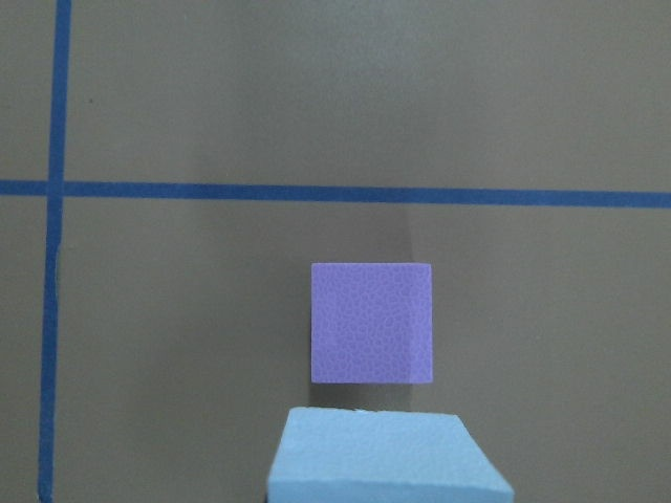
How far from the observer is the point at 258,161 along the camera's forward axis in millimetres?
305

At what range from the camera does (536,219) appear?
30.4cm

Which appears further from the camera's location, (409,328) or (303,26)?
(303,26)

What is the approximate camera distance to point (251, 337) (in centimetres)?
30.4

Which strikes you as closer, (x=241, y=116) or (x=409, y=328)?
(x=409, y=328)

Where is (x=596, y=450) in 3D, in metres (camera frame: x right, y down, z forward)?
(0.164, 0.126, 0.303)

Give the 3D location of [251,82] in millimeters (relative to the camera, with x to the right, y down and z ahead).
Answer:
(-53, -106, 305)

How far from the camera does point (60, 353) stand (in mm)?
305

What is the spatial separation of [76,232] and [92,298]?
1.70 inches

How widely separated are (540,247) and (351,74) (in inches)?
6.34

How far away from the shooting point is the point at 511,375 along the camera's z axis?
11.95 inches

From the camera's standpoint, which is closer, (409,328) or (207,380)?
(409,328)

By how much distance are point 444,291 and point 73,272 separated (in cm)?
23.4

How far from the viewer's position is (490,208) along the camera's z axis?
0.30 metres

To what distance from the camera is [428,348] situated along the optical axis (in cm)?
24.4

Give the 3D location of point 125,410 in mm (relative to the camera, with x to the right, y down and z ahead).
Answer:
(-133, 101, 304)

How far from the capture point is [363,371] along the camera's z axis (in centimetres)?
24.3

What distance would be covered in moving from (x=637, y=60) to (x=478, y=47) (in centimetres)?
10.1

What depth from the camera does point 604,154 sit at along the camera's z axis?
30.4 centimetres

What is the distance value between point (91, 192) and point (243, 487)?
210mm

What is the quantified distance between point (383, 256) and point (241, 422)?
0.14 m
